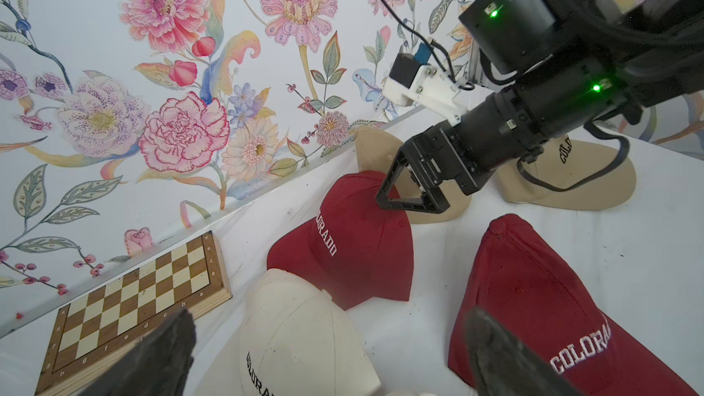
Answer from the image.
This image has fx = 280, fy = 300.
Input: Lateral shift needed to align the end effector with the tan cap at 379,144 in cm? Number only. Positive means right.
Output: 8.0
Input: Sideways adjustment for the dark red baseball cap at 524,286 in cm? Number only. Positive means right.
Output: 18.5
